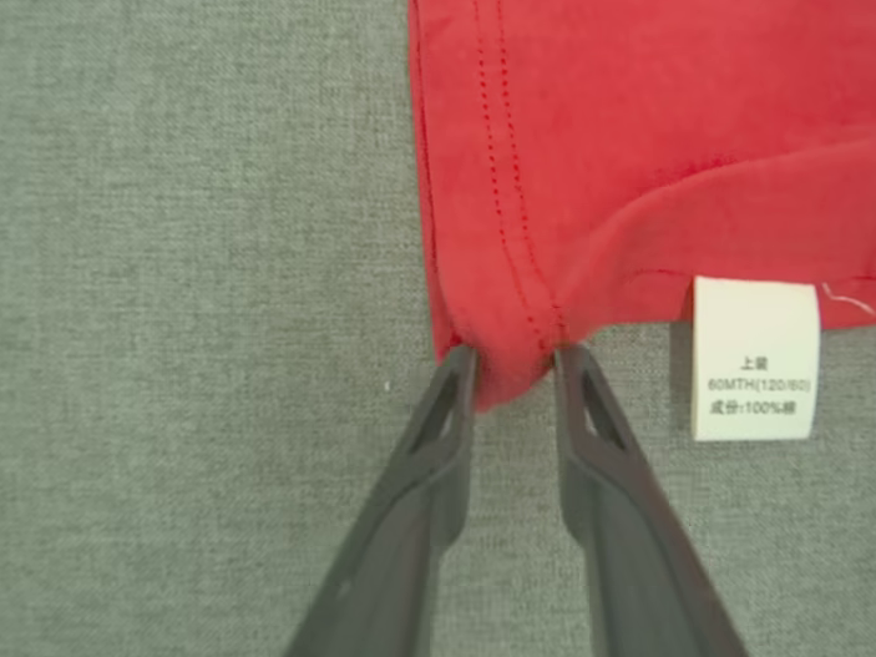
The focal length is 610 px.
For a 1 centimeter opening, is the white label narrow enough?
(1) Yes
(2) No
2
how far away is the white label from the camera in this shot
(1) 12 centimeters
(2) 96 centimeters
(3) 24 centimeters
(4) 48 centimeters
1
